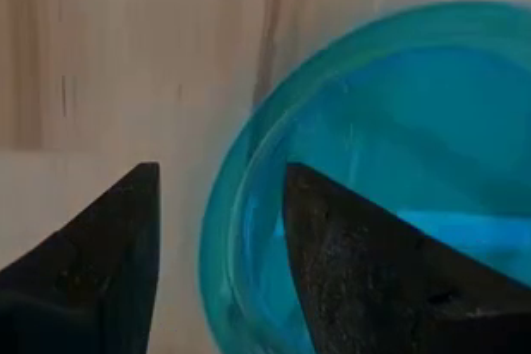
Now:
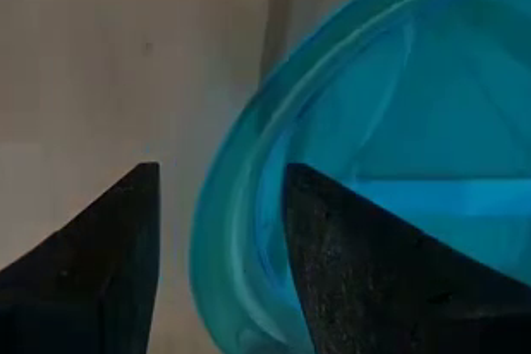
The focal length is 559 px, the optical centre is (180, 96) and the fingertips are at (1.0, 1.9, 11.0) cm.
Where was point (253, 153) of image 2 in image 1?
[244, 175]
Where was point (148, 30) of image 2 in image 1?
[180, 77]
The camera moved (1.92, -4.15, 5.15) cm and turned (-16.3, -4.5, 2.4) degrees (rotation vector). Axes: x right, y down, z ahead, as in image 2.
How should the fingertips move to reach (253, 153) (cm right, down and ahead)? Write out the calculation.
Match in image 1: (244, 175)
Lens distortion: small
With the camera's turn undone = (244, 175) rotated by (16.3, 4.5, -2.4) degrees = (289, 11)
Parallax in y = 11 - 153 = -142 px
Pixels from centre = 11 - 96 = -85 px
Depth = (focal length · move down - pixels from centre · move ahead) / parallax = (559 · (-4.15) - (-85) · 5.15) / (-142) = (-2319.85 - (-437.75)) / (-142) = -1882.1 / (-142) = 13.3 cm
Right of the camera = (x - centre x) · depth / focal length = (253 - 180) · 13.3 / 559 = 1.7 cm
Down from the camera = (y - centre y) · depth / focal length = (153 - 96) · 13.3 / 559 = 1.4 cm
Offset = (right, down, depth) - fingertips = (1.7, 1.4, 13.3) - (1.0, 1.9, 11.0) = (0.7, -0.5, 2.3) cm
If I closed now, would that point be between the fingertips? no
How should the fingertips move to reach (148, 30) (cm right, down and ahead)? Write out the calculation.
Match in image 1: (180, 77)
Lens distortion: small
With the camera's turn undone = (180, 77) rotated by (16.3, 4.5, -2.4) degrees = (221, -90)
Parallax in y = -90 - 30 = -120 px
Pixels from centre = -90 - 96 = -186 px
Depth = (focal length · move down - pixels from centre · move ahead) / parallax = (559 · (-4.15) - (-186) · 5.15) / (-120) = (-2319.85 - (-957.9)) / (-120) = -1361.95 / (-120) = 11.3 cm
Right of the camera = (x - centre x) · depth / focal length = (148 - 180) · 11.3 / 559 = -0.6 cm
Down from the camera = (y - centre y) · depth / focal length = (30 - 96) · 11.3 / 559 = -1.3 cm
Offset = (right, down, depth) - fingertips = (-0.6, -1.3, 11.3) - (1.0, 1.9, 11.0) = (-1.6, -3.2, 0.3) cm
If I closed now, would that point be between the fingertips? no
